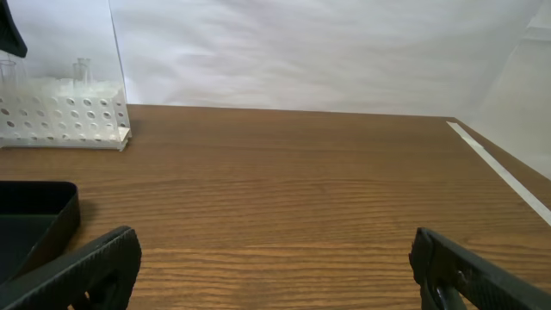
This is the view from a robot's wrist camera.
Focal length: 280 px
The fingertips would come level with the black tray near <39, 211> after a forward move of 7in.
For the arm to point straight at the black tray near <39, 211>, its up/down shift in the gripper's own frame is 5in down.
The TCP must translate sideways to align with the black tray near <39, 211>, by 11in to the left.
